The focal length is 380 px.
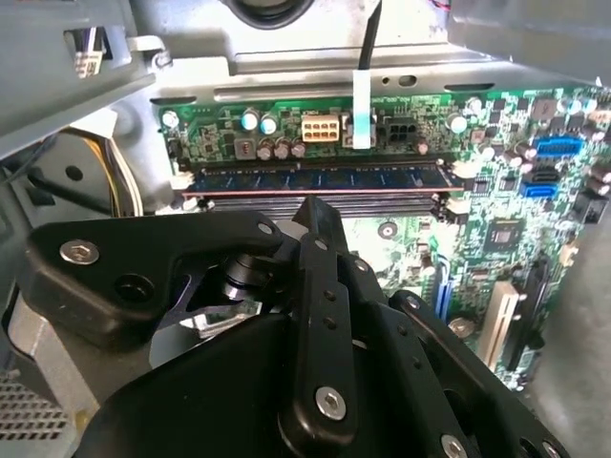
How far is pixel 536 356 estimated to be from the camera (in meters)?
0.287

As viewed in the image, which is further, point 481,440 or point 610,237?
point 610,237

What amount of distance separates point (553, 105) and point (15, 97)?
0.737 ft

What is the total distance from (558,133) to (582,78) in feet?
0.395

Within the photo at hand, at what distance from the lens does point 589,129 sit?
0.191 m

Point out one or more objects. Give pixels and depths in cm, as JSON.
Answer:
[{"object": "green motherboard", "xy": [477, 205], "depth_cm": 22.2}, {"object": "ram", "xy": [314, 179], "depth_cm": 18.7}]

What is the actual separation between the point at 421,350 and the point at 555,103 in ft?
0.553

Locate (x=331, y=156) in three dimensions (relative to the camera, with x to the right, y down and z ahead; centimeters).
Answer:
(1.5, -3.9, 20.5)

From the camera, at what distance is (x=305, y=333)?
0.076 meters

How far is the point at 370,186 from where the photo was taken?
0.180 meters

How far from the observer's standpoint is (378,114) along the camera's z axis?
19.5cm

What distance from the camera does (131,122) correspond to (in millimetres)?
210

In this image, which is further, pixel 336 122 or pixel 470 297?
pixel 470 297

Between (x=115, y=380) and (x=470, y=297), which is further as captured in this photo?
(x=470, y=297)

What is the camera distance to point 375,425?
2.72 inches

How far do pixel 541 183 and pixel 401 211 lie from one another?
3.05 inches

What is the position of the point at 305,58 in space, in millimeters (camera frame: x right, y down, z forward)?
(1, -88, 194)

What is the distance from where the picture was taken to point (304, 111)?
194 millimetres
